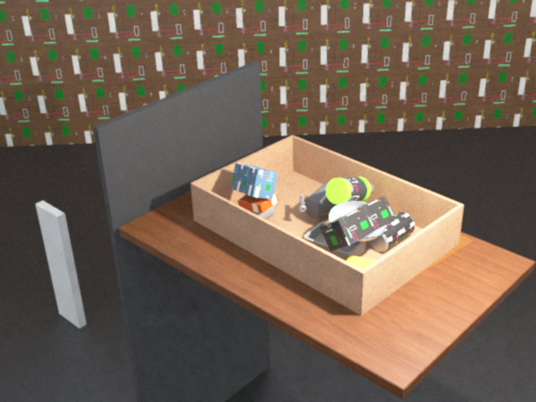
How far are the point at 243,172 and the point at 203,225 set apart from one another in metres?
0.192

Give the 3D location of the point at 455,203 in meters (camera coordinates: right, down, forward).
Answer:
(0.476, 0.007, 1.917)

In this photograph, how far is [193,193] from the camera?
6.727 feet

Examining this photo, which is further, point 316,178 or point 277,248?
point 316,178

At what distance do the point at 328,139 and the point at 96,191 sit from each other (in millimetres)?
1443

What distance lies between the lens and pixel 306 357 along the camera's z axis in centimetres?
298.8

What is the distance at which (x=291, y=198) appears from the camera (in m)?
2.189

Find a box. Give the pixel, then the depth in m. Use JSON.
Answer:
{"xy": [254, 181], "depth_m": 1.961}

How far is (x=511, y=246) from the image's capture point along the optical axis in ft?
11.828

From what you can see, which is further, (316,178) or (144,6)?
(144,6)

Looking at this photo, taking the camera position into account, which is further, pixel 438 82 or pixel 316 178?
pixel 438 82

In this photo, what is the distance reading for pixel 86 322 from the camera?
10.517 feet

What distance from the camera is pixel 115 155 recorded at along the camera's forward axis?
6.583 ft

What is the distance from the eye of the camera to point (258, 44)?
14.447ft

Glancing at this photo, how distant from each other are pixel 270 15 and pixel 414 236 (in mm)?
2795

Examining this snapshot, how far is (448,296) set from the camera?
1.783 m

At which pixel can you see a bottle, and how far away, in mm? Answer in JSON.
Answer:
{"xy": [348, 189], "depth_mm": 1935}

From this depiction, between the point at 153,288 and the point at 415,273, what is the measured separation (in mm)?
842

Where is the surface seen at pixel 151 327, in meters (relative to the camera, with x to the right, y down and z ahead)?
(-0.364, 0.395, 2.347)
